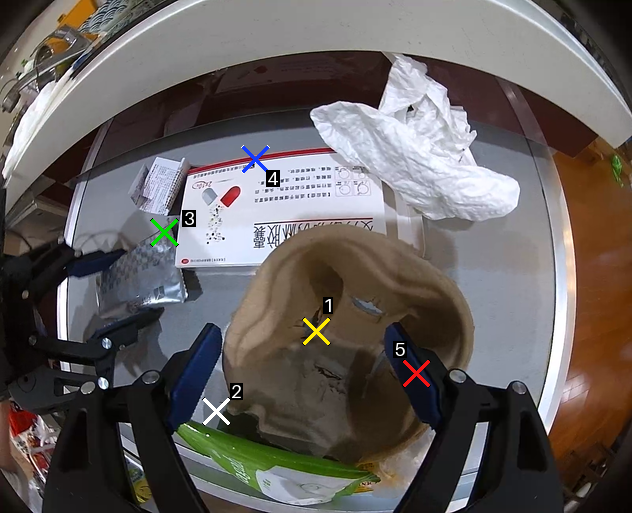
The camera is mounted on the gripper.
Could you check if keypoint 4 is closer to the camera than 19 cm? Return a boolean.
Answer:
true
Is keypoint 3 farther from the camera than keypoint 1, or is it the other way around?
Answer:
keypoint 3
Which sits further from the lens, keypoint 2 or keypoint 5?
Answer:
keypoint 2
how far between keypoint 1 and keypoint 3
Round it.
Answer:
12 cm
